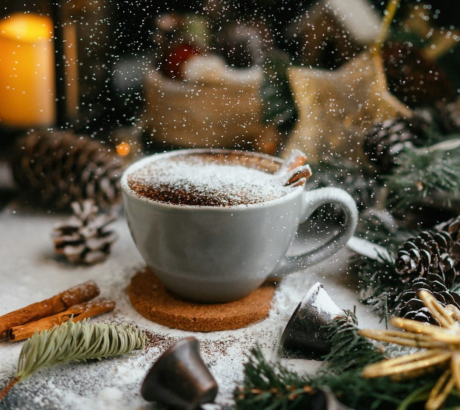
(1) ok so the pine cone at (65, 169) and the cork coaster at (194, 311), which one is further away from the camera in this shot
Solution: The more distant is the pine cone.
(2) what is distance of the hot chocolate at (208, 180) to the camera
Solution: About 15.5 inches.
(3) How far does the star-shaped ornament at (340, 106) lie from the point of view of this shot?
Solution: Depth: 19.2 inches.
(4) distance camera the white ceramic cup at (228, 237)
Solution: Estimated at 14.6 inches.
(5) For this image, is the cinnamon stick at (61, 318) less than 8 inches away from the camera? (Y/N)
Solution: N.
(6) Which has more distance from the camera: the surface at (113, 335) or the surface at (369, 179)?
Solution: Farther: the surface at (369, 179)
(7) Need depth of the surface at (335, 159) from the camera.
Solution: The camera is 19.0 inches from the surface at (335, 159).
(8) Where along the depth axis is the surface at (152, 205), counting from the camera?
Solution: Maybe 14.6 inches.
